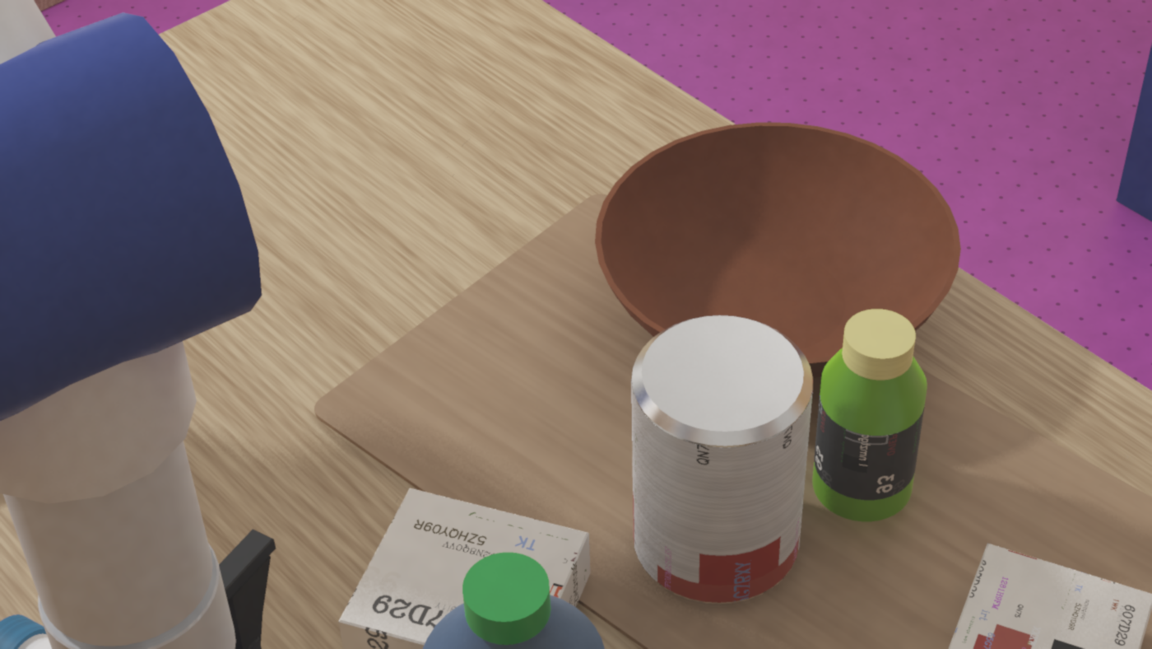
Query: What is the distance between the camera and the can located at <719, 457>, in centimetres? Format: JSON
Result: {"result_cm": 74.9}
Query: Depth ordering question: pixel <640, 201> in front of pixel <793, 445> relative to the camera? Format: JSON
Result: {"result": false}
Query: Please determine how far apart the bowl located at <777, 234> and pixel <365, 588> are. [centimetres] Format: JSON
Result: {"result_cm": 31.4}
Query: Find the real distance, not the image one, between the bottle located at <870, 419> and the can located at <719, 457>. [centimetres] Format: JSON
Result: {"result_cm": 8.9}
